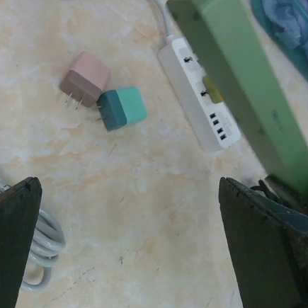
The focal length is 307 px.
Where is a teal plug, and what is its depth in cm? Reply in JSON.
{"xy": [121, 108], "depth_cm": 33.7}
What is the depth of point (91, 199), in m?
0.32
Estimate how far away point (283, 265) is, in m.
0.09
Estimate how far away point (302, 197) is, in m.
0.29
